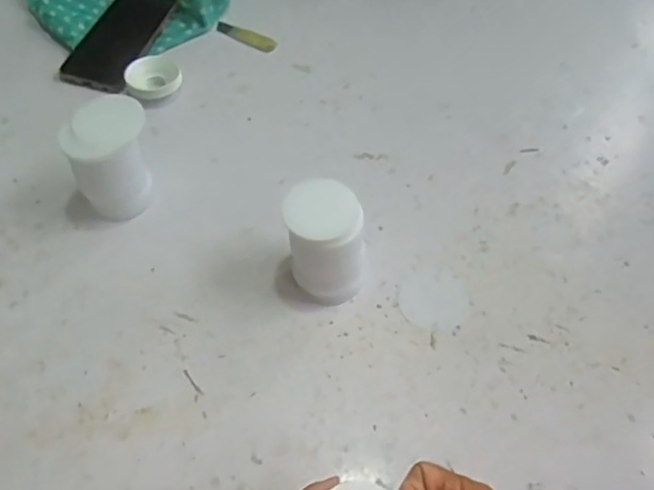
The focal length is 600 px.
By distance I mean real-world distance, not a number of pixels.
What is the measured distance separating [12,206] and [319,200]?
311 mm

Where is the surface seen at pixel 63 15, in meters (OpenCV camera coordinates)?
(-0.306, -0.267, 0.702)

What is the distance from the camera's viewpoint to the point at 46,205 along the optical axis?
57.4cm

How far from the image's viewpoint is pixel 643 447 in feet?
1.467

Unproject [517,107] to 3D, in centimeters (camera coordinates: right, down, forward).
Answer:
(20.8, -15.0, 66.1)

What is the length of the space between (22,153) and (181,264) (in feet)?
0.737

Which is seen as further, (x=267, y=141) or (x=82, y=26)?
(x=82, y=26)

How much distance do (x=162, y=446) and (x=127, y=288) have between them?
144 mm

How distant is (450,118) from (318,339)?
30.4 centimetres

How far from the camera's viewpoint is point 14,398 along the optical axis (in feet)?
1.532

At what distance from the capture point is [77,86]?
66.5 centimetres

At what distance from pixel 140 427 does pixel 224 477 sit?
0.247 feet

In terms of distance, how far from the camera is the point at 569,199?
23.04 inches

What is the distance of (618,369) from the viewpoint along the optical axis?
1.573 feet

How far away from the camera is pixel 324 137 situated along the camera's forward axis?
2.064 ft

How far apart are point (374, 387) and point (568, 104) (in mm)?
397

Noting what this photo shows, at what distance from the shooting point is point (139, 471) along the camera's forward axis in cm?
43.6

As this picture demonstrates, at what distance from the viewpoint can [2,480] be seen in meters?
0.433

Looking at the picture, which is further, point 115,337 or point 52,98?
point 52,98

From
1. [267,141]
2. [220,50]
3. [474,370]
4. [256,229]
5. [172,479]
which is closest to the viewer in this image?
[172,479]

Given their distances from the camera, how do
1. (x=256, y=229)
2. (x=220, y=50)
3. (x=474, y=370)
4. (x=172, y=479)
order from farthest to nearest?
(x=220, y=50) > (x=256, y=229) > (x=474, y=370) > (x=172, y=479)

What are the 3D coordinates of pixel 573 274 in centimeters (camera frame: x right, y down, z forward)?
(21.9, 2.6, 53.7)

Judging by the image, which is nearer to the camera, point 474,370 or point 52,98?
point 474,370
